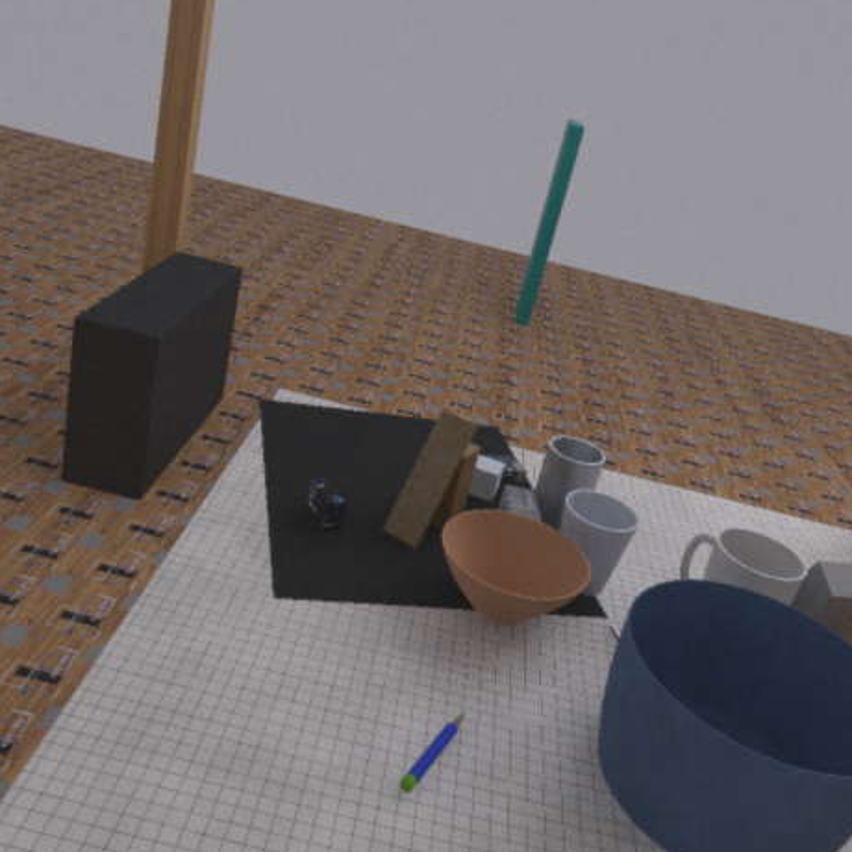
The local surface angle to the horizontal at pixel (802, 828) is 86 deg.
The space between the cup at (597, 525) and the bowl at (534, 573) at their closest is 0.5 in.
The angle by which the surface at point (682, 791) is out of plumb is 5 deg.
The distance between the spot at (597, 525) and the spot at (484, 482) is 6.4 in.
